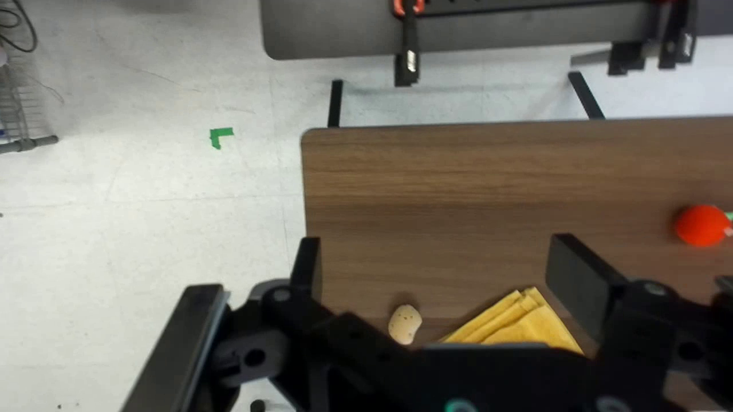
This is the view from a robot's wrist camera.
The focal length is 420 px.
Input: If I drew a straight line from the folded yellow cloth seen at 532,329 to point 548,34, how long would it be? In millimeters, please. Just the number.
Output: 386
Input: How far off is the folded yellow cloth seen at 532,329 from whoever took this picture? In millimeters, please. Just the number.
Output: 591
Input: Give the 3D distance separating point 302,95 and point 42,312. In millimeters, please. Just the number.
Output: 1250
